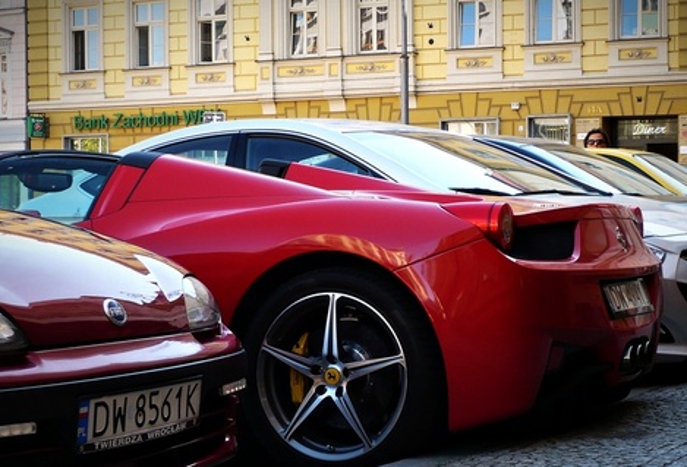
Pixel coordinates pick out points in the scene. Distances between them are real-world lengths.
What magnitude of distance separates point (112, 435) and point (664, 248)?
15.2ft

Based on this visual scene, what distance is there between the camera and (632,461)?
15.8ft

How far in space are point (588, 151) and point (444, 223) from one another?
5.78 meters

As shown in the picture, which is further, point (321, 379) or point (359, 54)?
point (359, 54)

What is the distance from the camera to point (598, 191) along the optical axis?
8608mm

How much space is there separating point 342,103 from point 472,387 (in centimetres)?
2914

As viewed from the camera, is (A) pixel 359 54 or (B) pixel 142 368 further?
(A) pixel 359 54

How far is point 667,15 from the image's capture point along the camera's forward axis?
31049 mm

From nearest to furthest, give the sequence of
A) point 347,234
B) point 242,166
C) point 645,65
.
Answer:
point 347,234, point 242,166, point 645,65

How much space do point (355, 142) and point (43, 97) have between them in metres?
32.4

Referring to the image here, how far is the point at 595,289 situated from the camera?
5288mm

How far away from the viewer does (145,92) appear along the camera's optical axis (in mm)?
36075

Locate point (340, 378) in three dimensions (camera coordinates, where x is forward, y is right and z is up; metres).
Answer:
(5.24, -0.01, -0.53)

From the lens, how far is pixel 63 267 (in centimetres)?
411

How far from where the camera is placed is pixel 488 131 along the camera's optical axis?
32.9 meters

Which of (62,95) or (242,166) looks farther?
(62,95)

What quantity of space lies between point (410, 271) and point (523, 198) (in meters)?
0.99

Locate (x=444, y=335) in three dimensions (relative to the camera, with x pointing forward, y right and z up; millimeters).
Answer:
(5075, 355, -361)

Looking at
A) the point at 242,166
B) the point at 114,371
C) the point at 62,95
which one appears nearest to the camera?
the point at 114,371

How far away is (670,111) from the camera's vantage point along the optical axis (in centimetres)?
3101

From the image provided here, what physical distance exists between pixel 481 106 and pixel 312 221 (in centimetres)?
2770

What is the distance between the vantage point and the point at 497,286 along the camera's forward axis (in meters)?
5.04

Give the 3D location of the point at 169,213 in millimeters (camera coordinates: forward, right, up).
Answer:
(5795, -696, 82)
